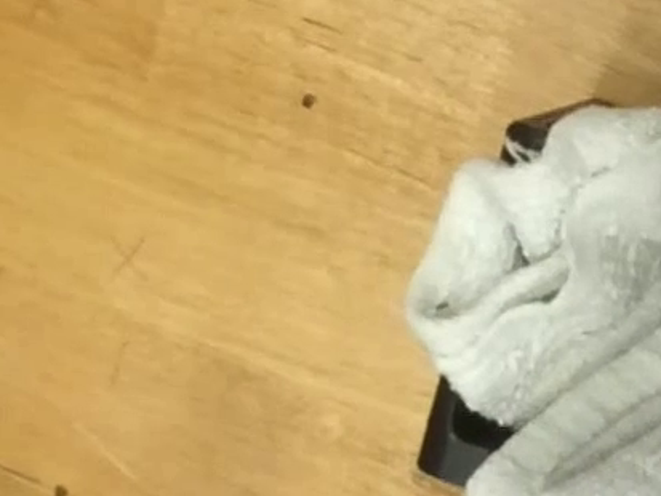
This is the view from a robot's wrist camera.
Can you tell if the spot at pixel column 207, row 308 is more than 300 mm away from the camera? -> yep
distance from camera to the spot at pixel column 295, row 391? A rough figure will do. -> roughly 411 mm
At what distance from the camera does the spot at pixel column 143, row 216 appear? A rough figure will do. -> roughly 417 mm
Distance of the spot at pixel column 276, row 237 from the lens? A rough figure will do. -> roughly 403 mm
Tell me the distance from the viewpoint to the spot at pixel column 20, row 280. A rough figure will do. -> roughly 437 mm
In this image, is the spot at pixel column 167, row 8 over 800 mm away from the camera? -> nope
